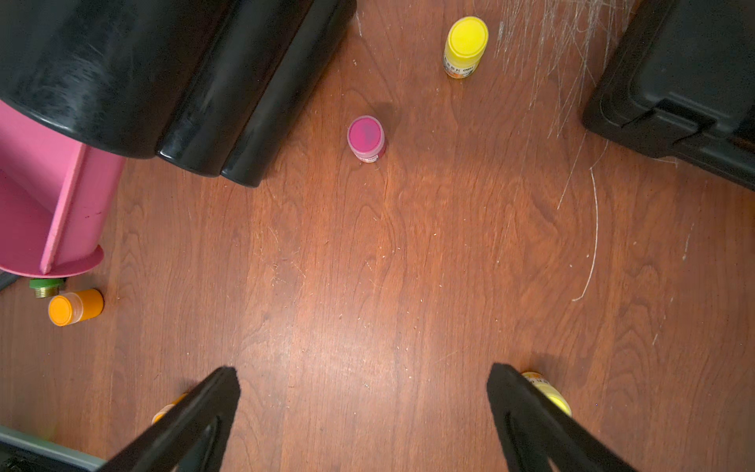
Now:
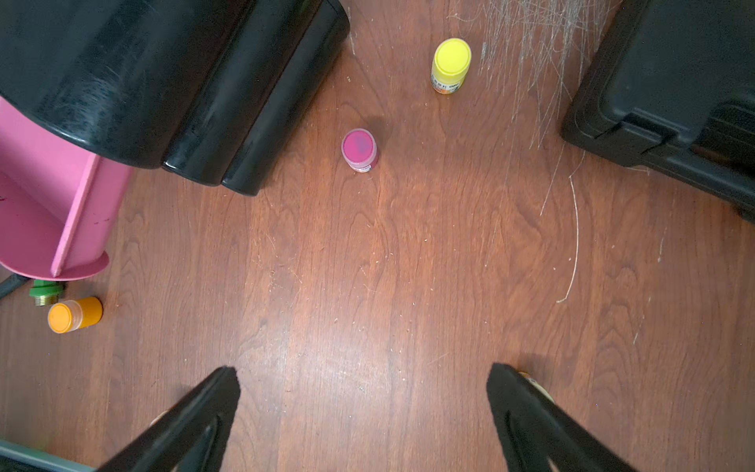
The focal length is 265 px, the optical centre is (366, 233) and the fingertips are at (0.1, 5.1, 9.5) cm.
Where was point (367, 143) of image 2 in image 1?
[374, 131]
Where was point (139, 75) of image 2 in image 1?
[126, 54]
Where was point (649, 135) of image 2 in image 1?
[684, 123]
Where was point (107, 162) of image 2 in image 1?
[95, 152]
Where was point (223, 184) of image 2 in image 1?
[223, 175]
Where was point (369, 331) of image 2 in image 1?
[374, 327]
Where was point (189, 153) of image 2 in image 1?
[186, 141]
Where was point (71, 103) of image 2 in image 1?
[50, 85]
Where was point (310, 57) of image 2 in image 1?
[313, 39]
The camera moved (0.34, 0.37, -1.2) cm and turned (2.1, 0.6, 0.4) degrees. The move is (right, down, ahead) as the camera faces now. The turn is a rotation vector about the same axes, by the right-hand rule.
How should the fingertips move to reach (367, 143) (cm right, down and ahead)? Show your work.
Match in image 1: (374, 131)
Lens distortion: small
Corrected for the turn = (374, 131) rotated by (-2.1, -0.6, -0.4) degrees = (370, 142)
Disparity in x = 370 − 367 = 3 px, too small to triangulate
Estimated depth ≈ 25.1 cm
Right of the camera ≈ 0.0 cm
Down from the camera ≈ -7.9 cm
From the fingertips = (right, down, depth) − fingertips = (0.0, -7.9, 25.1) − (0.1, 5.1, 9.5) = (-0.1, -13.0, 15.6) cm
Between the fingers? no
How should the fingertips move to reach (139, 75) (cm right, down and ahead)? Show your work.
Match in image 1: (126, 54)
Lens distortion: small
Corrected for the turn = (126, 54) rotated by (-2.1, -0.6, -0.4) degrees = (125, 68)
Disparity in x = 125 − 139 = -14 px
Pixels from centre = 125 − 366 = -241 px
Depth = (focal length × move right − pixels from centre × move ahead) / disparity = (265 × 0.34 − (-241) × (-1.2)) / (-14) = (90.1 − 289.2) / (-14) = -199.1 / (-14) = 14.2 cm
Right of the camera ≈ -12.2 cm
Down from the camera ≈ -7.9 cm
From the fingertips = (right, down, depth) − fingertips = (-12.2, -7.9, 14.2) − (0.1, 5.1, 9.5) = (-12.3, -13.0, 4.7) cm
Between the fingers? no
